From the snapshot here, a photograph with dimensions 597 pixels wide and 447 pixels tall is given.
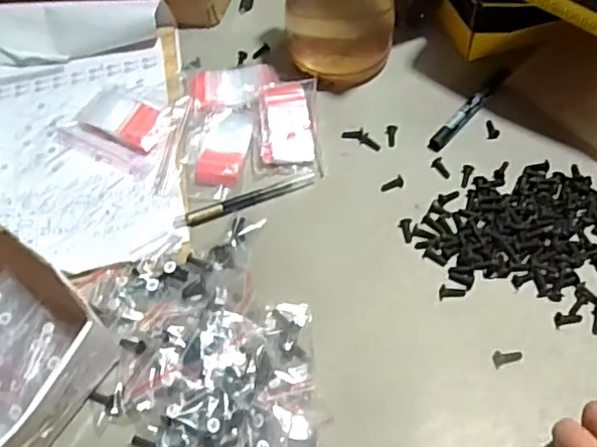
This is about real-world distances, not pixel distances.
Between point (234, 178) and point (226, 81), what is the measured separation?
12.0 centimetres

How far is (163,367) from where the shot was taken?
496mm

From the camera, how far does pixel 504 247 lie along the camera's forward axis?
55.1 centimetres

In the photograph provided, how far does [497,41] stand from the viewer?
643 millimetres

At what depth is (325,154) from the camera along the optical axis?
2.022 feet

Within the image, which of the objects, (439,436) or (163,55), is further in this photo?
(163,55)

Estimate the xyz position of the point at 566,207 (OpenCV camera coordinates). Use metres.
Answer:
(0.248, -0.014, 0.567)

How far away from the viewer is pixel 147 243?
0.560 meters

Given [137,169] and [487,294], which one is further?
[137,169]

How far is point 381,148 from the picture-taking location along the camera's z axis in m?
0.620

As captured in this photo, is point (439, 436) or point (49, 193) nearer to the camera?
point (439, 436)

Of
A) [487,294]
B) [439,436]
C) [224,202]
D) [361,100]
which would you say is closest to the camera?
[439,436]

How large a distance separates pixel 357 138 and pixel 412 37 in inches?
6.44

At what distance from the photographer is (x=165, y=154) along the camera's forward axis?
61.6 centimetres

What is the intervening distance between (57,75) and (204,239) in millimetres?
274

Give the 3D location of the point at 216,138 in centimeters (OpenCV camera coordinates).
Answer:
(-8.3, -8.6, 62.5)

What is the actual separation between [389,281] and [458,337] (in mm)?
76

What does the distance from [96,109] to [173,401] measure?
0.323 metres

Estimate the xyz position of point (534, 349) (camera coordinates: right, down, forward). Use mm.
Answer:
(193, 103, 506)

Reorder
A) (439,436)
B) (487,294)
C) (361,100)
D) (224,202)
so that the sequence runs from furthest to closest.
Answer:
(361,100) > (224,202) > (487,294) > (439,436)

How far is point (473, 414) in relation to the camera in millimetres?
484

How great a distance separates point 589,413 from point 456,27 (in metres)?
0.438

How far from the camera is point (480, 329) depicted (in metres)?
0.520
